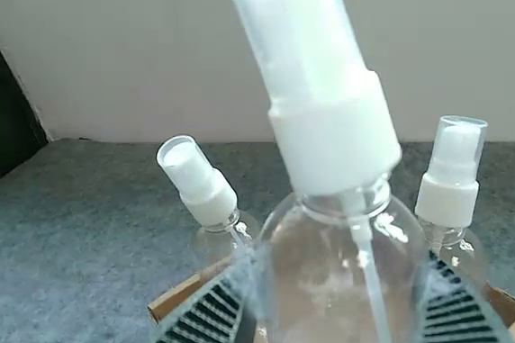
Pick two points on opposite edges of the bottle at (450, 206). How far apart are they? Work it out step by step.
Physical span ≈ 2.3 cm
Edges: (416, 206), (474, 206)
Span in pixels = 474 - 416 = 58 px
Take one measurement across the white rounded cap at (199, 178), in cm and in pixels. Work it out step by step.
Physical span ≈ 1.9 cm
Edges: (180, 193), (214, 168)
Span in pixels = sqrt((214 - 180)^2 + (193 - 168)^2) = 42 px
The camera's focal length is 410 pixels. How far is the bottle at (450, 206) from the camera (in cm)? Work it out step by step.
Distance = focal length * physical span / span in pixels = 410 * 2.3 / 58 = 16.3 cm
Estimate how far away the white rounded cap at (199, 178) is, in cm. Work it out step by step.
Distance = focal length * physical span / span in pixels = 410 * 1.9 / 42 = 18.5 cm
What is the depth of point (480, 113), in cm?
38.0
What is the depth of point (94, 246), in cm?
35.9
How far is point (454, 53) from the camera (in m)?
0.35
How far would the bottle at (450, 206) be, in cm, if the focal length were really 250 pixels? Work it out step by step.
Distance = focal length * physical span / span in pixels = 250 * 2.3 / 58 = 9.9 cm
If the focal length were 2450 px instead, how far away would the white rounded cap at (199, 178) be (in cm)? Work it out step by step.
Distance = focal length * physical span / span in pixels = 2450 * 1.9 / 42 = 110.8 cm
